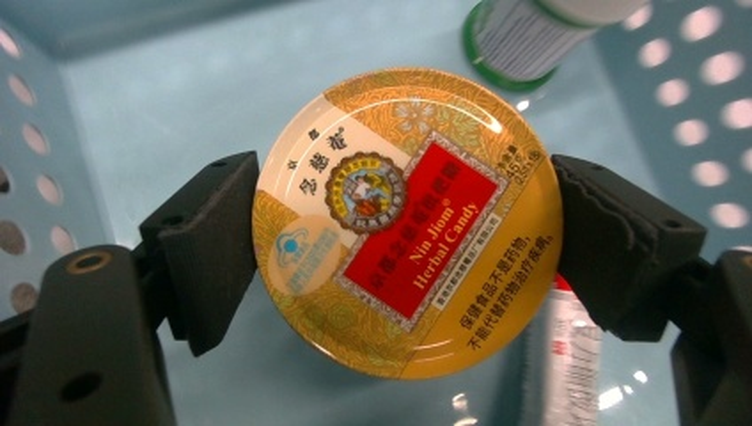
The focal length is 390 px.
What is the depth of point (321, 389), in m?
0.123
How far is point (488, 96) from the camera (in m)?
0.080
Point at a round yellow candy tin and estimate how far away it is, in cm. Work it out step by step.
Position in the image: (408, 201)
Endpoints: (252, 223), (561, 223)
Span in pixels = 561 − 252 = 309 px
True span ≈ 6.4 cm
Depth = focal length × true span ÷ span in pixels = 390 × 6.4 ÷ 309 = 8.1 cm
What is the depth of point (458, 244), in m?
0.079
